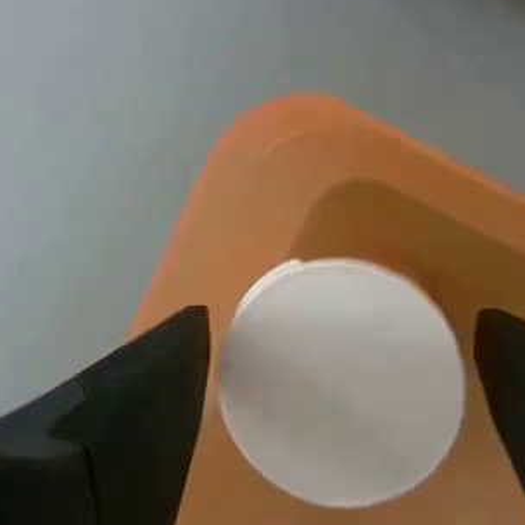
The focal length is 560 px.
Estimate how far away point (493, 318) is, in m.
0.10
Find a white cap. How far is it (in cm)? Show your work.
Location: (254, 384)
Edges: (220, 384), (465, 384)
Size in the image = 465 - 220 = 245 px
True size ≈ 4.3 cm
Distance from the camera = focal length * true size / size in the image = 560 * 4.3 / 245 = 9.8 cm
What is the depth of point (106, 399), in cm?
6.8
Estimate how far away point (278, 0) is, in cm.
16.4
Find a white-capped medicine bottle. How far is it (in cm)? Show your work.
Location: (341, 375)
Edges: (219, 376), (467, 390)
Size in the image = sqrt((467 - 219)^2 + (390 - 376)^2) = 248 px
True size ≈ 4.4 cm
Distance from the camera = focal length * true size / size in the image = 560 * 4.4 / 248 = 9.9 cm
